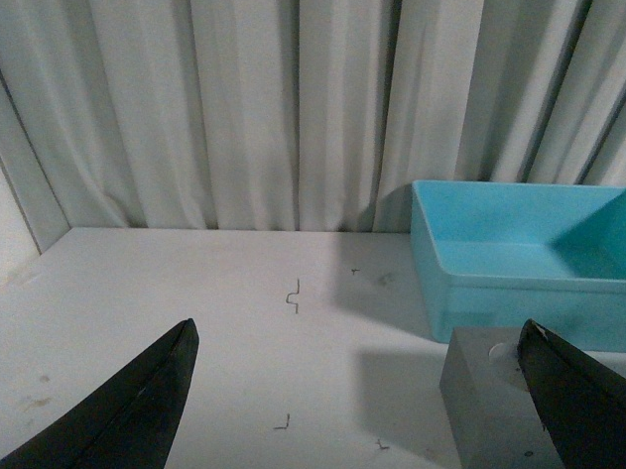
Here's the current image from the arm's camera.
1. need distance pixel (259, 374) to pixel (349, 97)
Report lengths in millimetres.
About 366 millimetres.
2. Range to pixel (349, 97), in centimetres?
Pixel (349, 97) sits about 53 centimetres away.
